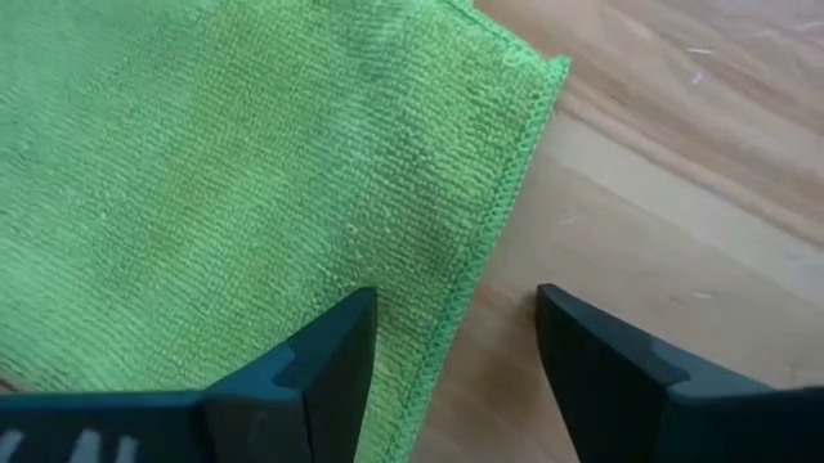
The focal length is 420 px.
For the tool tip to get to the lime green microfiber towel near [267, 148], move it 0.054 metres to the left, 0.036 metres up and 0.023 metres forward.
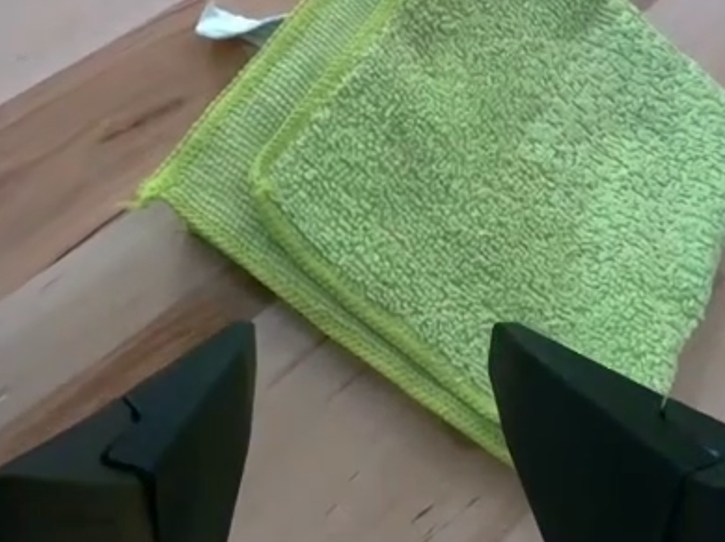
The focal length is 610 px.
For the tool tip to get to the towel near [466, 164], move it 0.030 metres to the right, 0.017 metres up and 0.079 metres forward.
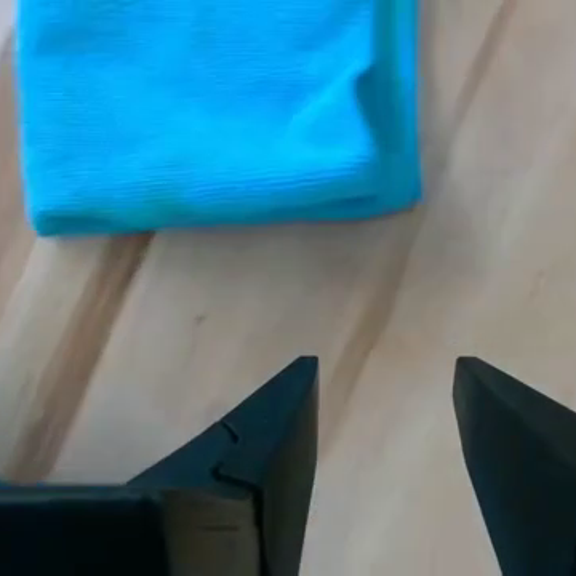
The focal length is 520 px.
For the tool tip to get to the light blue towel near [218, 111], move it 0.059 metres to the left, 0.053 metres up and 0.107 metres forward.
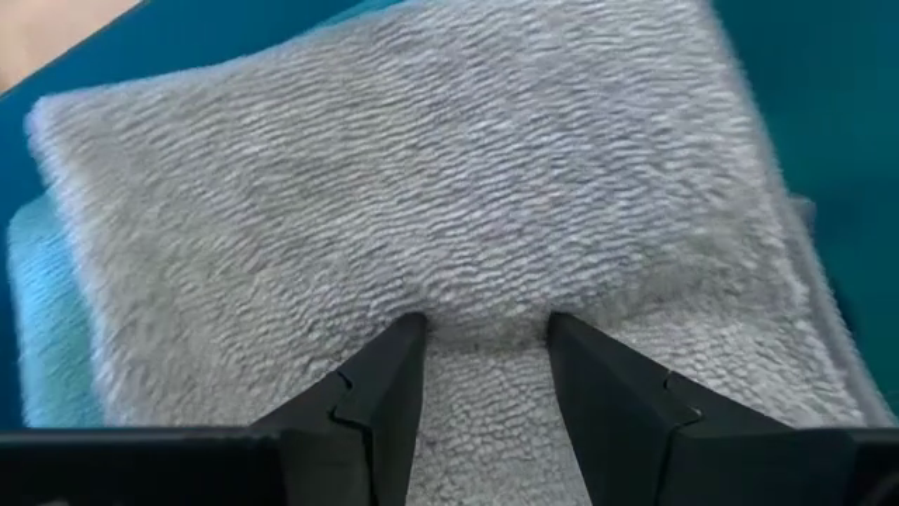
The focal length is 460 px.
For the tool tip to get to the fuzzy grey towel near [479, 162], move it 0.004 metres to the left, 0.040 metres up and 0.013 metres forward.
